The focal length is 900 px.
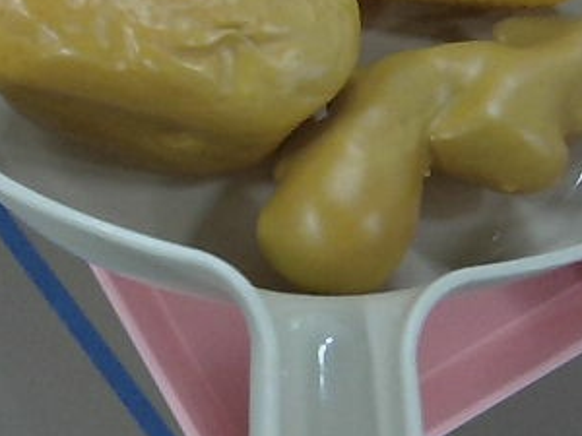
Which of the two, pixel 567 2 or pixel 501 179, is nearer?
pixel 501 179

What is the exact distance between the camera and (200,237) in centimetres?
20.6

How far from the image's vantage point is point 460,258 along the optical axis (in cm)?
22.0

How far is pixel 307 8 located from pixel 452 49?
0.123ft

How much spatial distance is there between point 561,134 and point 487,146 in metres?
0.021

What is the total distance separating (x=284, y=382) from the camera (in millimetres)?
147

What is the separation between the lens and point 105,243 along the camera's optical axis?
0.160 metres

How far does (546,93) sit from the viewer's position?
0.203 meters

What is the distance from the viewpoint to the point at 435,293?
6.13 inches

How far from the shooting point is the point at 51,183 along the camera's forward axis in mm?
202

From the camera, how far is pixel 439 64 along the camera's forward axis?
20.2 cm

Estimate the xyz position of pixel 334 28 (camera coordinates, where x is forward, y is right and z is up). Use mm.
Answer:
(190, 9, 40)

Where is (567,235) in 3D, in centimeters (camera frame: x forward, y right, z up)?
(21.8, 6.6, -0.4)

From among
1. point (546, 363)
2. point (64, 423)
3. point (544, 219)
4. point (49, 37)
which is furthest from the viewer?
point (64, 423)

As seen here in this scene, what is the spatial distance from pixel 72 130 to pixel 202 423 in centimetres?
15.6

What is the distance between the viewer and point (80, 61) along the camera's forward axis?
0.177 m

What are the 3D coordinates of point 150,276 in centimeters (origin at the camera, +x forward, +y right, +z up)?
(17.2, -2.7, -1.1)

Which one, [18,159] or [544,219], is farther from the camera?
[544,219]

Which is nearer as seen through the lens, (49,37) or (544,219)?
(49,37)

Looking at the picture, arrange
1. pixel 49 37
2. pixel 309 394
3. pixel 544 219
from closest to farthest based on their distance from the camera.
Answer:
pixel 309 394 < pixel 49 37 < pixel 544 219

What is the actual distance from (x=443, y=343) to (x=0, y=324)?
20.0 centimetres

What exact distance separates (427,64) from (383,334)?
7.6cm

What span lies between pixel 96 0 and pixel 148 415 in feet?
0.874
